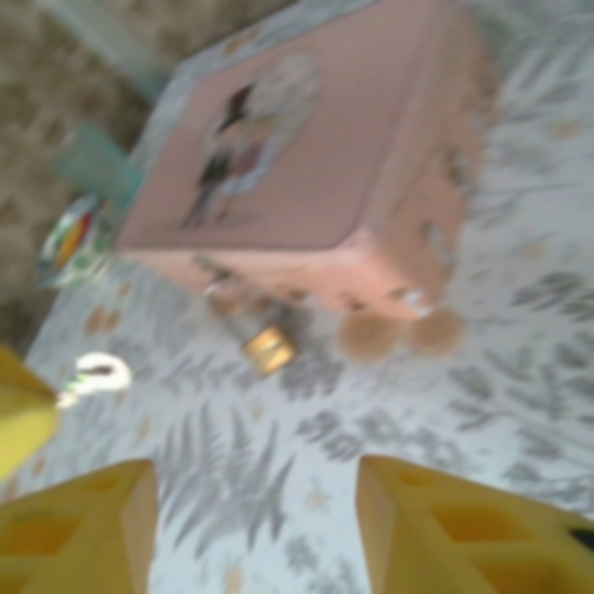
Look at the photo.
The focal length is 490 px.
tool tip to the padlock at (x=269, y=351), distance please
22.7 cm
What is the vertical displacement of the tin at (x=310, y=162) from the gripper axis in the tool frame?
Up 2.6 cm
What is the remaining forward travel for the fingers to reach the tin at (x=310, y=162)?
20.3 cm
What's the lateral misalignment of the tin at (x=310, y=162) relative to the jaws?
Right 3.3 cm
